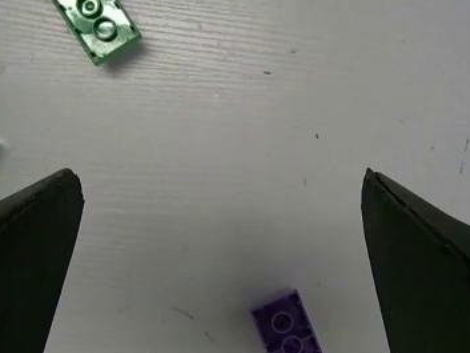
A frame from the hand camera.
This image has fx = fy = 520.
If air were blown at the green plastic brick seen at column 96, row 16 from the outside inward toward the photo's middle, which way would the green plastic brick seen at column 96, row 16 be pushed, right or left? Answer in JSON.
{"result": "right"}
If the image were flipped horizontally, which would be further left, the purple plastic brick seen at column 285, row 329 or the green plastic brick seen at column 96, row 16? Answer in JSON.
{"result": "the purple plastic brick"}
